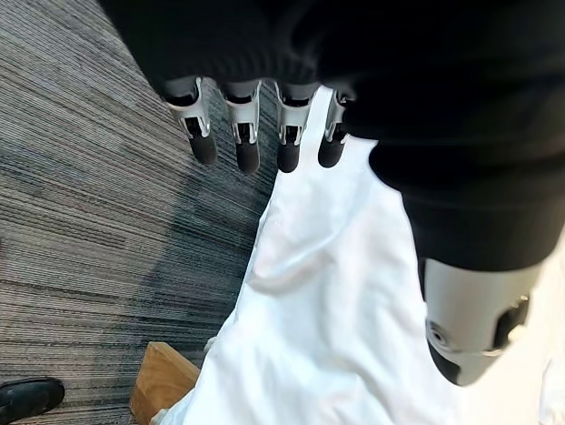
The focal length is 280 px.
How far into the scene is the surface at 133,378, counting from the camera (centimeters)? approximately 58.8 centimeters
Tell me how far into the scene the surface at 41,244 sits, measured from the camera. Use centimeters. approximately 50.7 centimeters
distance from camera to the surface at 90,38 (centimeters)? approximately 53.4 centimeters
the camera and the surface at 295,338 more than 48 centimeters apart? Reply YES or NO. NO
